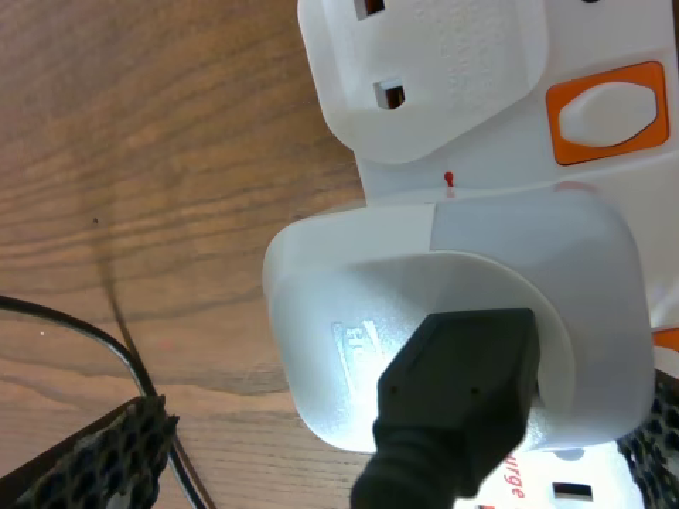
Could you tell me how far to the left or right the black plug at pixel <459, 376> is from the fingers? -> Right: 0.010 metres.
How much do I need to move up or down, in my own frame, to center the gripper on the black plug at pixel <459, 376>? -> Up: 0.037 metres.
